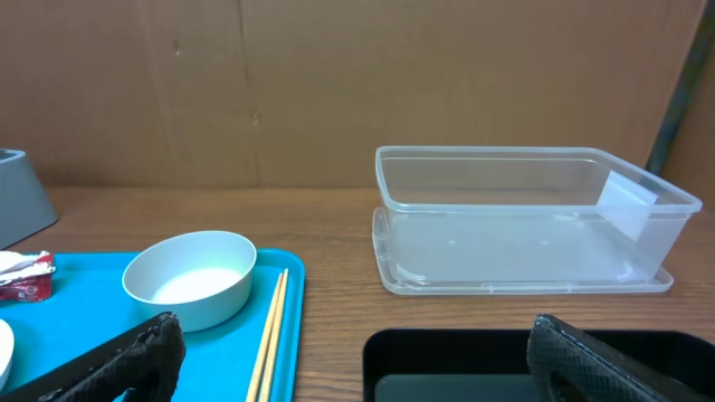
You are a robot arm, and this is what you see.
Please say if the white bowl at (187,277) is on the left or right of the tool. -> left
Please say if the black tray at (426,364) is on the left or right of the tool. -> right
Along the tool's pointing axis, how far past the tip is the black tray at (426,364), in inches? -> 5.3
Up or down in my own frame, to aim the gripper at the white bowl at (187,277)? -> down
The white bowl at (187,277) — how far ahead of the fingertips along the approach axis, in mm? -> 250
